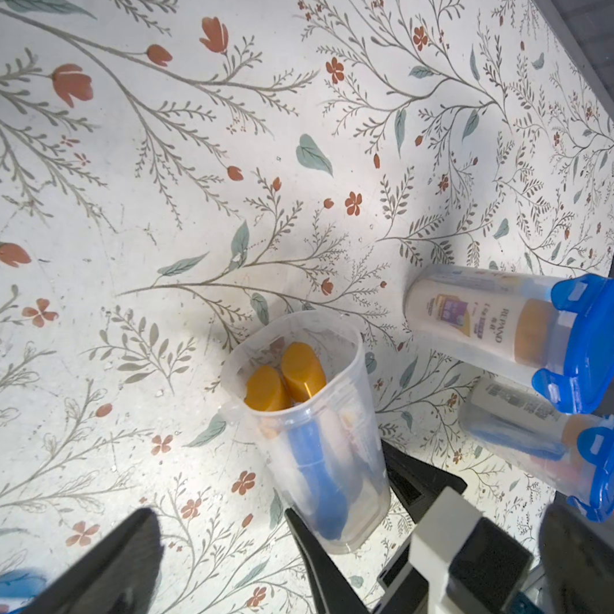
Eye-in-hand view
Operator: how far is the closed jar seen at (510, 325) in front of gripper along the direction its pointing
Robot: Approximately 168 mm.
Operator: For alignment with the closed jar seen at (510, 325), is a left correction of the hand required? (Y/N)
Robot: N.
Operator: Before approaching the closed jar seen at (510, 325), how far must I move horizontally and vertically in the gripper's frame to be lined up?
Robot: Right 114 mm; down 43 mm.
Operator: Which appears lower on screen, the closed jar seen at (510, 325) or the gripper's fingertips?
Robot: The gripper's fingertips.
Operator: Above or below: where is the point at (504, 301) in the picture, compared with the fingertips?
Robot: Above.
